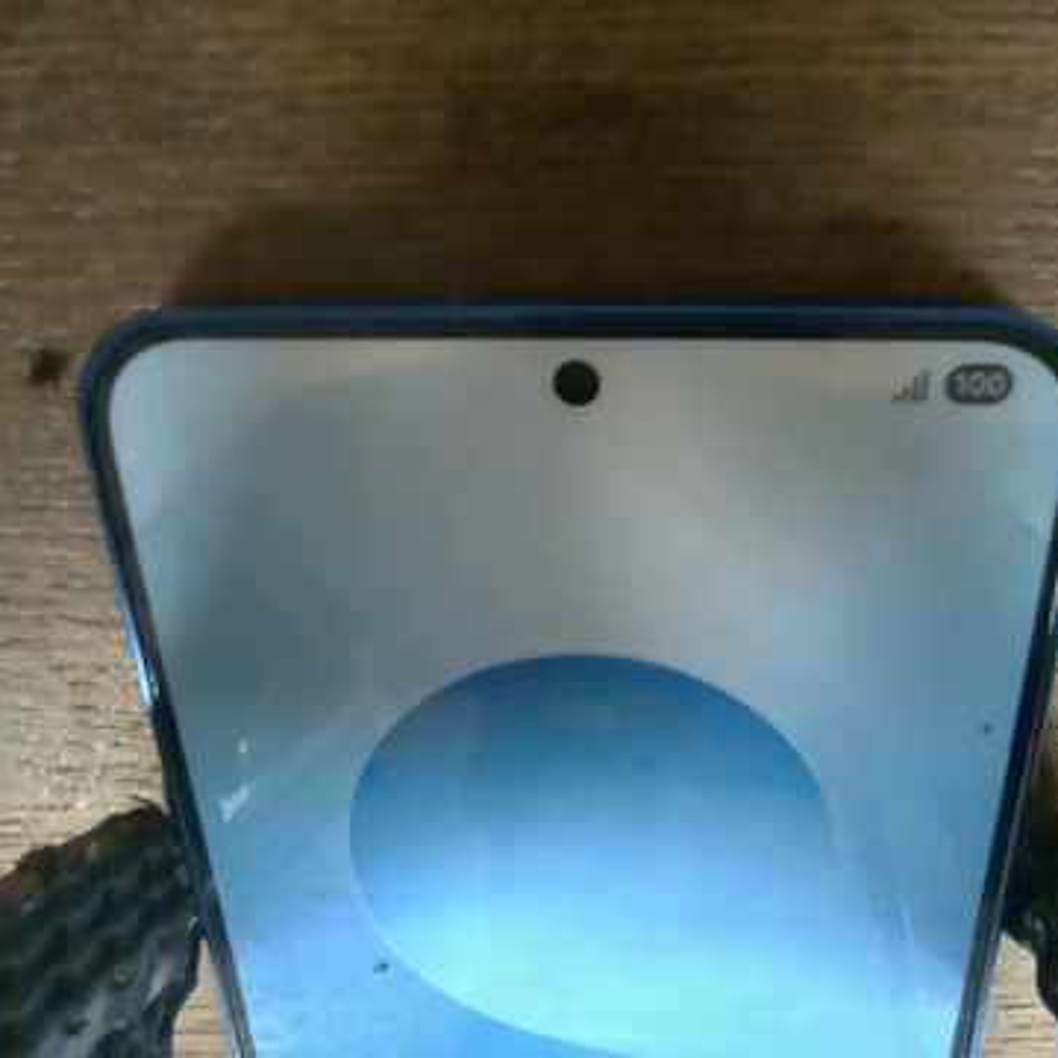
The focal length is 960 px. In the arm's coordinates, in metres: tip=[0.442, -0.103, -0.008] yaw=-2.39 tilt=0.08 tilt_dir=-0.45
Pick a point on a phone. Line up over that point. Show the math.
Phone: pixel (595, 577)
Where the gripper would land: (623, 868)
Gap right in the image ≈ -0.001 m
Gap up in the image ≈ 0.035 m
Image right, in the arm's axes = (cos(yaw), sin(yaw)) = (cos(-2.39), sin(-2.39)) = (-0.731, -0.683)
Image up, in the arm's axes = (-sin(yaw), cos(yaw)) = (0.683, -0.731)
Move = gap right × image right + gap up × image up = -0.001 × (-0.731, -0.683) + 0.035 × (0.683, -0.731) = (0.025, -0.025) m
Goal = tip + move = (0.442, -0.103) + (0.025, -0.025) = (0.467, -0.128) m
Distance to move = √(0.025² + (-0.025)²) = 0.035 m
Lined up before the move (within 0.02 m)? 0.035 ≥ 0.02, so no
